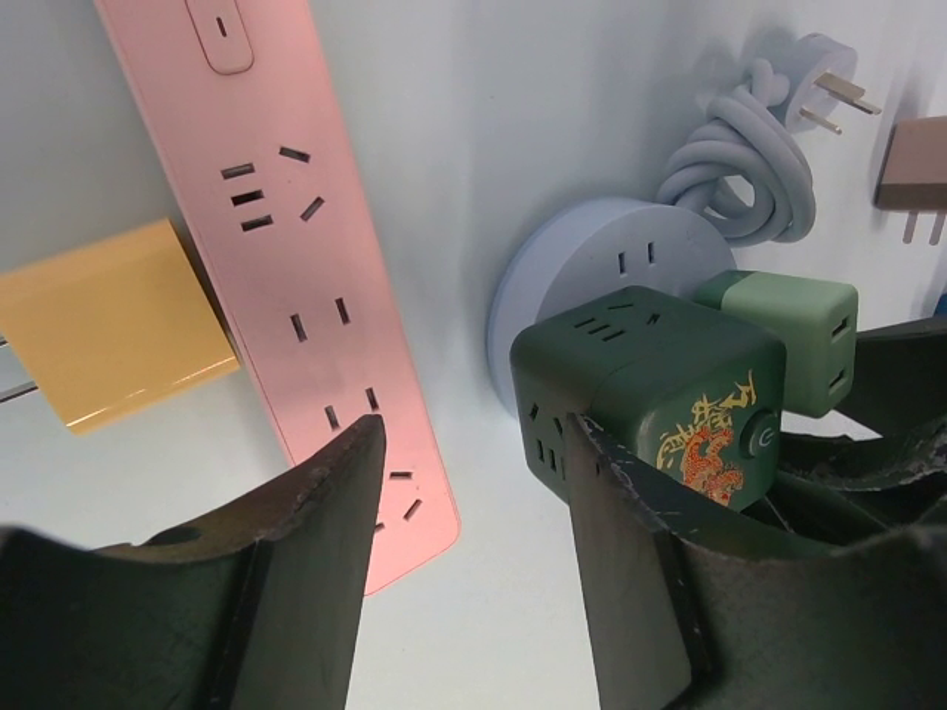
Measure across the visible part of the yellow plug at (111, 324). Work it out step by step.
Actual size ≈ 4.1 cm
Edges: (80, 248), (147, 408)
Apparent size = √((147 - 80)² + (408 - 248)²) = 173 px
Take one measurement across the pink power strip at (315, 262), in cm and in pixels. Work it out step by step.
Actual size ≈ 4.4 cm
Edges: (220, 302), (376, 238)
Apparent size = √((376 - 220)² + (302 - 238)²) = 169 px
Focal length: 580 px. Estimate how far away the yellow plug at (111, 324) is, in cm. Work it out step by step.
Depth = focal length × actual size / apparent size = 580 × 4.1 / 173 = 13.7 cm
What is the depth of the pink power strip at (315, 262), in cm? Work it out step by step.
Depth = focal length × actual size / apparent size = 580 × 4.4 / 169 = 15.1 cm
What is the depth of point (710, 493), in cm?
15.6
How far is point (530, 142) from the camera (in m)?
0.202
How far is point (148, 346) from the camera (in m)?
0.141
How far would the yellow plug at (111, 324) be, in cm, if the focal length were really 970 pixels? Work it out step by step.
Depth = focal length × actual size / apparent size = 970 × 4.1 / 173 = 23.0 cm
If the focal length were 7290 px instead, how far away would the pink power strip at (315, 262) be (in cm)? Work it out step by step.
Depth = focal length × actual size / apparent size = 7290 × 4.4 / 169 = 189.8 cm
